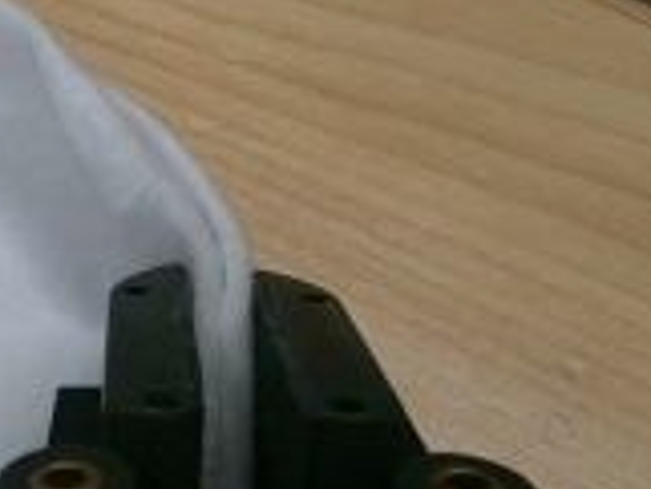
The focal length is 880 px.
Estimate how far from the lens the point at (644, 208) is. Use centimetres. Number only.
15.2
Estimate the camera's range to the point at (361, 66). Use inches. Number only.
6.1
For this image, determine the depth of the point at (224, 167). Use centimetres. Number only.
13.8
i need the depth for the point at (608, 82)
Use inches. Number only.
6.5
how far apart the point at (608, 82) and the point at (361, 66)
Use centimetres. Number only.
4.2
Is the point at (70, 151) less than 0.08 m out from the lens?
No
